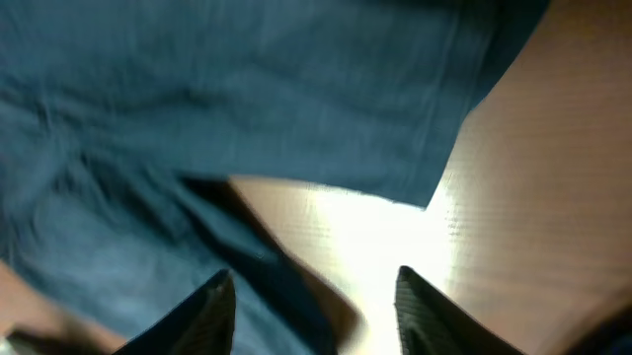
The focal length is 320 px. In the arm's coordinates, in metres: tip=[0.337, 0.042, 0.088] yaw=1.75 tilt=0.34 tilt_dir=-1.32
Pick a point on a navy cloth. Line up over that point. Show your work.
Navy cloth: at (165, 93)
Spot straight below the gripper: (373, 165)
Offset right in the image: about -0.139 m
Offset up in the image: about 0.030 m
Image right, in the arm's axes = (cos(yaw), sin(yaw)) = (cos(1.75), sin(1.75)) = (-0.178, 0.984)
Image up, in the arm's axes = (-sin(yaw), cos(yaw)) = (-0.984, -0.178)
Move = offset right * image right + offset up * image up = -0.139 * (-0.178, 0.984) + 0.030 * (-0.984, -0.178) = (-0.005, -0.142) m
New position = tip + move = (0.337, 0.042) + (-0.005, -0.142) = (0.332, -0.100) m
Distance to move = sqrt((-0.005)^2 + (-0.142)^2) = 0.142 m
Lined up already (within 0.02 m)? 0.142 >= 0.02, so no
